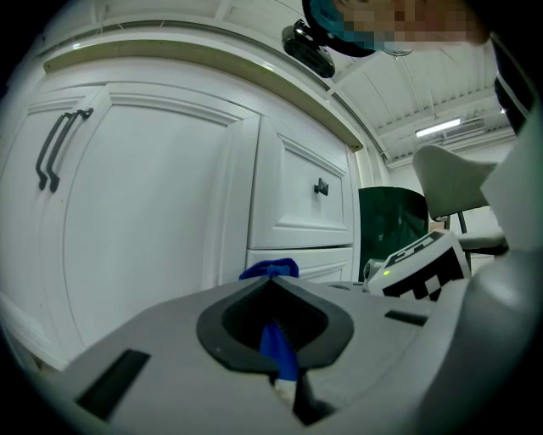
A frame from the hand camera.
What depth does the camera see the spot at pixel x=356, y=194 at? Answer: It's about 33.6 centimeters away.
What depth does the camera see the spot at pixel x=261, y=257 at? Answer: It's about 16.4 centimeters away.
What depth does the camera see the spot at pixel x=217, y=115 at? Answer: It's about 15.3 centimeters away.
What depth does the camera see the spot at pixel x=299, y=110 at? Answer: It's about 25.0 centimeters away.
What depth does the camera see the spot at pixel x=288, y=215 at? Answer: It's about 20.2 centimeters away.
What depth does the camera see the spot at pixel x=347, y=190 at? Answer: It's about 31.0 centimeters away.
